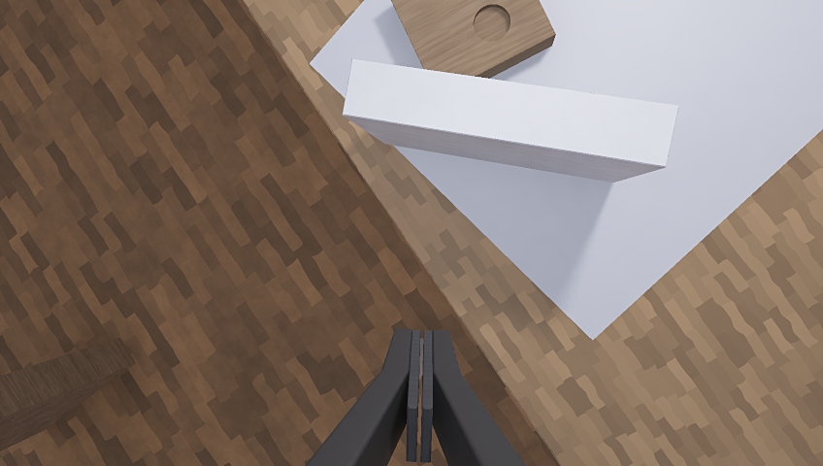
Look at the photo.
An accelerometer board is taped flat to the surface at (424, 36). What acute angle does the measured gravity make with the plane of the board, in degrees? 90°
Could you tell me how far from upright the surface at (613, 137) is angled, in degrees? 90°
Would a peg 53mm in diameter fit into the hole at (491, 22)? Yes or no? no
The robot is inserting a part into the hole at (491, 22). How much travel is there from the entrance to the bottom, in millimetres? 7mm
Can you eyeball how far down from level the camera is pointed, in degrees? 80°
